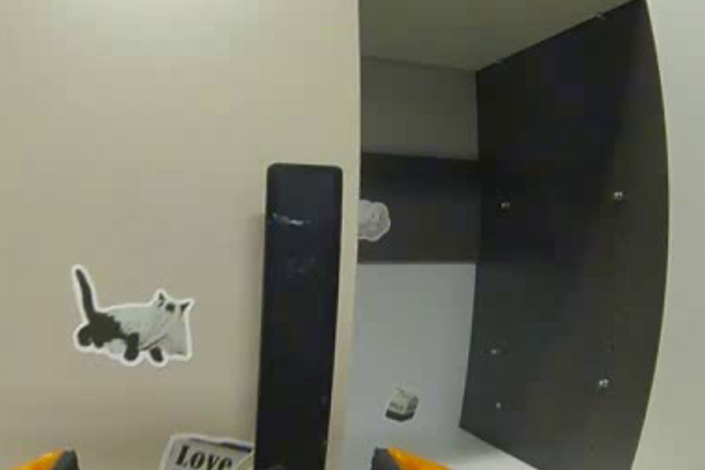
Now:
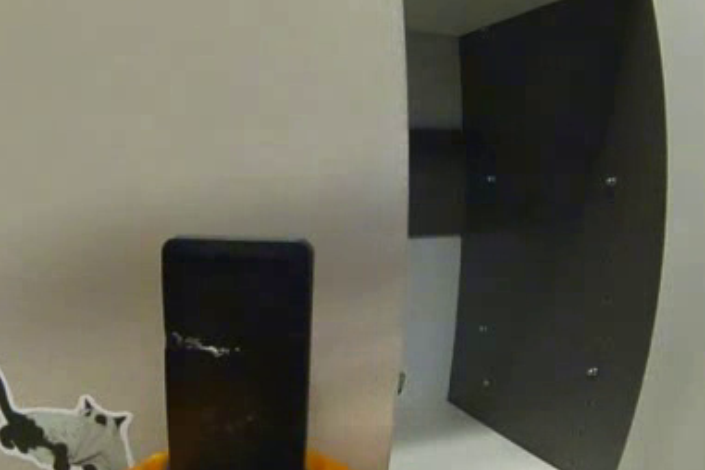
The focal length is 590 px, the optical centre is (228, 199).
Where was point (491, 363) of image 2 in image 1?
[503, 385]
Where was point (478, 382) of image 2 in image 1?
[490, 405]
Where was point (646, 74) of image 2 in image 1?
[647, 90]
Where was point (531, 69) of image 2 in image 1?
[543, 95]
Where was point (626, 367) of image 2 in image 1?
[635, 375]
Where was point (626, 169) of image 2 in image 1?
[631, 182]
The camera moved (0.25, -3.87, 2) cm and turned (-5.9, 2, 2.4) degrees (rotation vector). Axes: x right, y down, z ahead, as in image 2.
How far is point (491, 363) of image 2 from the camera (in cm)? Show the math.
Same point in image 1: (503, 385)
Lens distortion: too large to triangulate
Estimated depth ~ 50.5 cm
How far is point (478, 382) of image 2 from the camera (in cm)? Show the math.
Same point in image 1: (490, 405)
Lens distortion: too large to triangulate
Estimated depth ~ 52.3 cm
